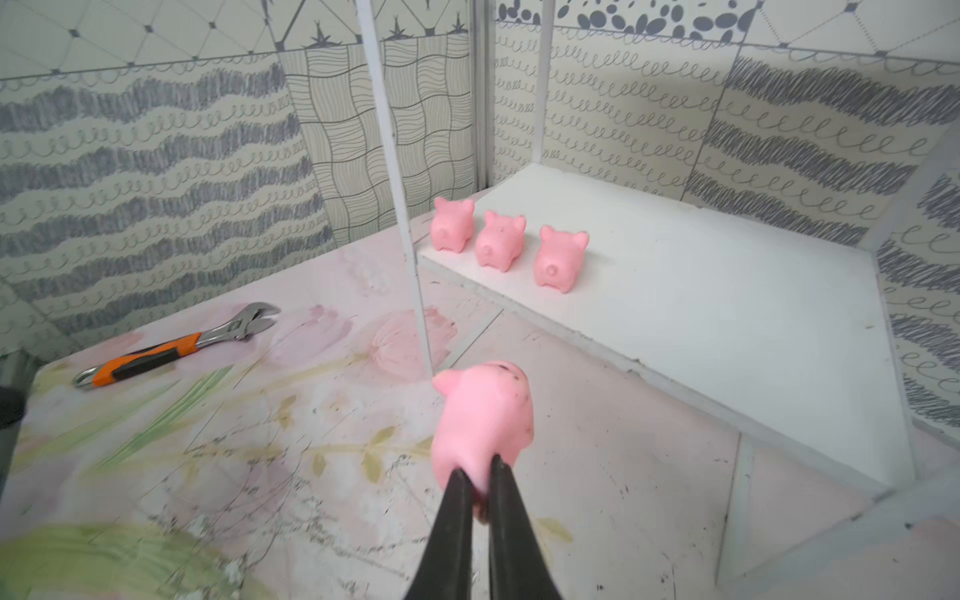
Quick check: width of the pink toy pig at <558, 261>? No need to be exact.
The breadth of the pink toy pig at <558, 261> is about 29 mm.
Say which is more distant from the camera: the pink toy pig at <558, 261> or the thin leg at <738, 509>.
Given the pink toy pig at <558, 261> and the thin leg at <738, 509>, the farther one from the lens is the thin leg.
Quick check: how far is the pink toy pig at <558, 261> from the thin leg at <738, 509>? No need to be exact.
The actual distance between the pink toy pig at <558, 261> and the thin leg at <738, 509> is close to 258 mm.
